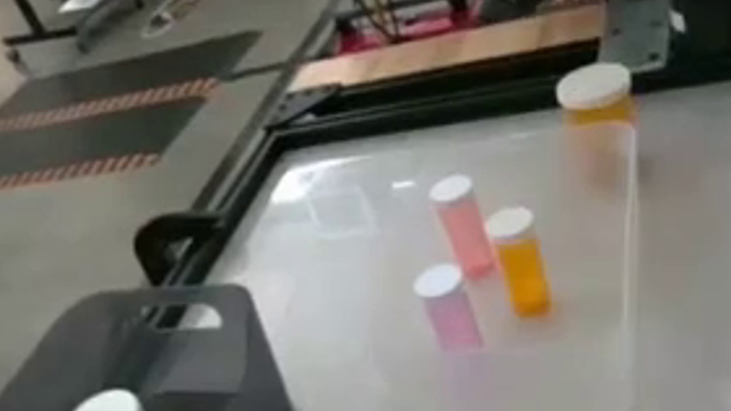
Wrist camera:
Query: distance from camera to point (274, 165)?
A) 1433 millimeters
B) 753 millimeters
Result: B)
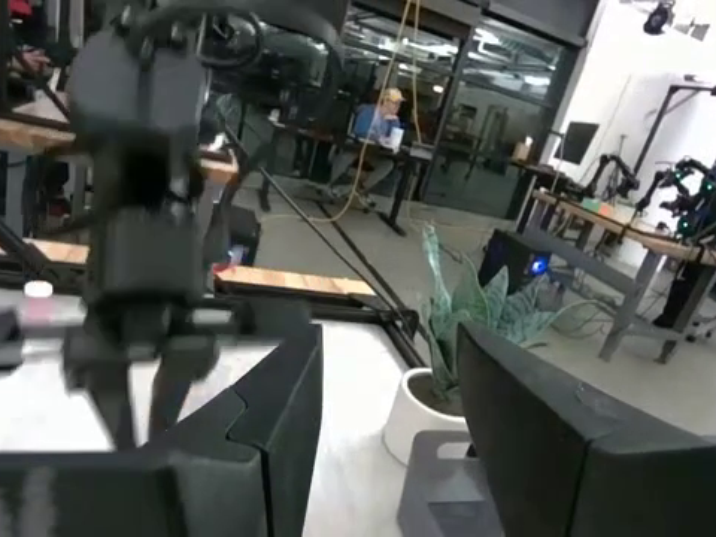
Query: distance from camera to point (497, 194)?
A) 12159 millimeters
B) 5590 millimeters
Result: B)
